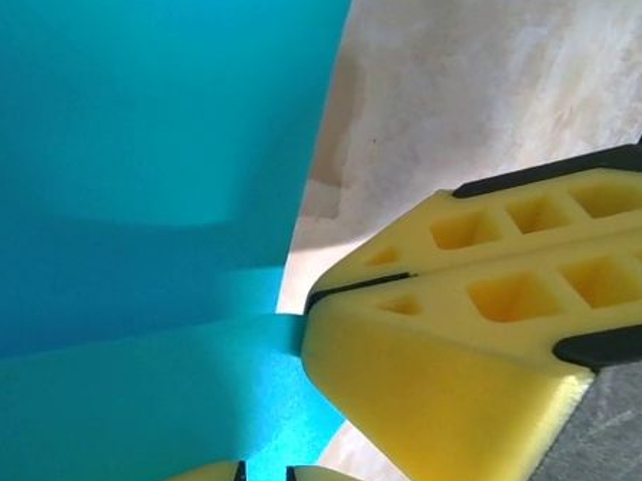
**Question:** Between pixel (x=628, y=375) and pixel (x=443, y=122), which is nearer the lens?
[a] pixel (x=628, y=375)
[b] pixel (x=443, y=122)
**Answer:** a

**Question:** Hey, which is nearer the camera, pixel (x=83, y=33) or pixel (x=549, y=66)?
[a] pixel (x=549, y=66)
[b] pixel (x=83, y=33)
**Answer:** b

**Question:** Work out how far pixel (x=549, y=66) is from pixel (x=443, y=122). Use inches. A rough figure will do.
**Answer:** 3in

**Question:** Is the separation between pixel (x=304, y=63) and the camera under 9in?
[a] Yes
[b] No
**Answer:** a

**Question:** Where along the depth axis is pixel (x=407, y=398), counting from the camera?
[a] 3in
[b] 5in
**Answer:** a

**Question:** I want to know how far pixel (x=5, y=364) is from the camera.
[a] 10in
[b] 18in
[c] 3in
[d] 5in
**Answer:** c

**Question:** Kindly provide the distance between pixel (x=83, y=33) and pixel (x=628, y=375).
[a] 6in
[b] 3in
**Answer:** b

